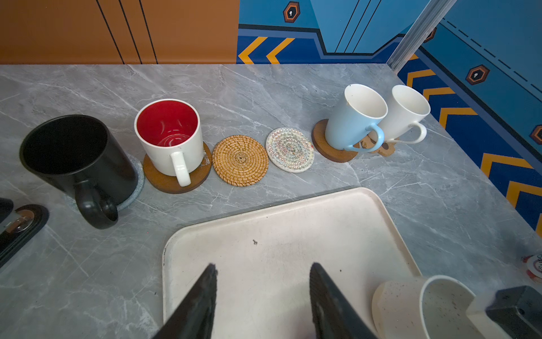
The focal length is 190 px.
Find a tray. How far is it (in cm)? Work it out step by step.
Pixel: (264, 246)
Opposite edges: (162, 275), (412, 257)
Size in the image = sqrt((412 - 162)^2 + (275 - 257)^2) = 251 px
Actual size ≈ 39.0 cm
Distance from the camera = focal length * actual size / size in the image = 190 * 39.0 / 251 = 29.5 cm
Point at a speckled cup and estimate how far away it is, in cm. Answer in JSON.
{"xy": [420, 306], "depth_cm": 20.2}
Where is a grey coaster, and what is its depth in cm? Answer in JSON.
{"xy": [138, 166], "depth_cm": 31.7}
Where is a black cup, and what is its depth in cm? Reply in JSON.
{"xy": [70, 151], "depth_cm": 25.5}
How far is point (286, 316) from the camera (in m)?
0.257
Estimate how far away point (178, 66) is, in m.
0.463
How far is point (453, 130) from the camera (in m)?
0.582
